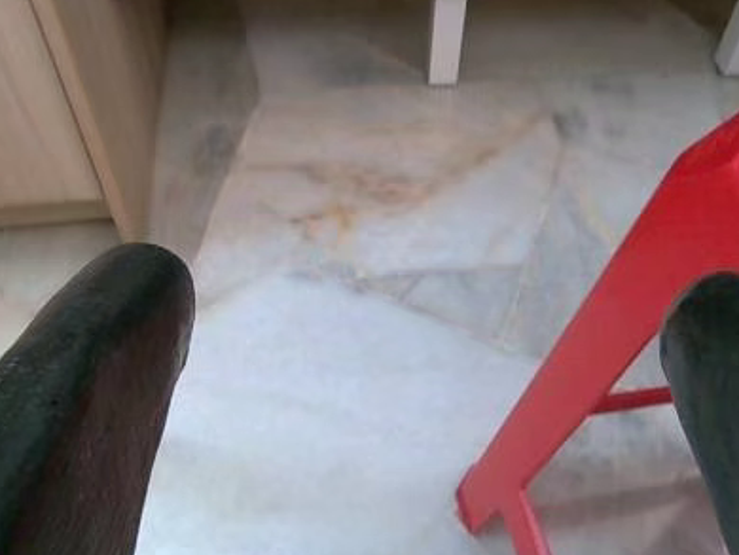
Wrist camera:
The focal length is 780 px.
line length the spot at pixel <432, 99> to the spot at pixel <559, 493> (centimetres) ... 54.9
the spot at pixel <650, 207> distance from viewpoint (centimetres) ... 33.8
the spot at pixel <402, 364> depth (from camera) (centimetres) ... 76.0
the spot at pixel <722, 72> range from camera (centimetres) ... 105.1
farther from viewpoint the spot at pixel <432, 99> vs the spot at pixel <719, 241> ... spot at pixel <432, 99>
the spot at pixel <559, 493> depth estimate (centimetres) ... 67.9
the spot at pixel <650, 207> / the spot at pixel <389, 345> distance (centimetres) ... 45.9
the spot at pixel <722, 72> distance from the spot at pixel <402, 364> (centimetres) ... 65.9
